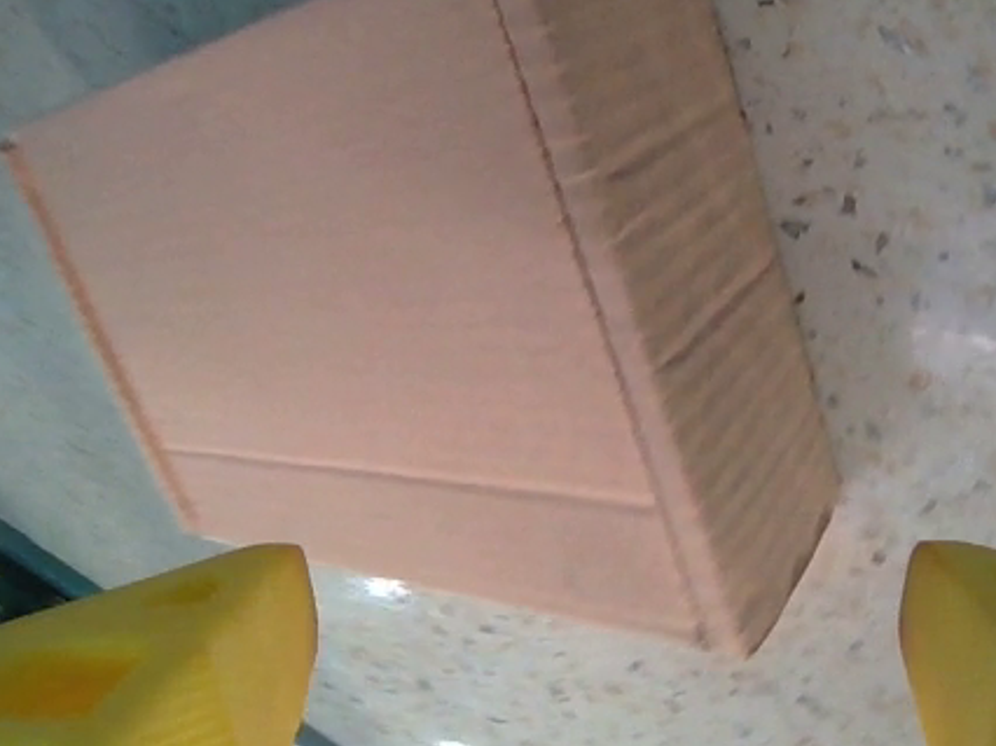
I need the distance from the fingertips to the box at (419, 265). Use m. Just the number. 0.056
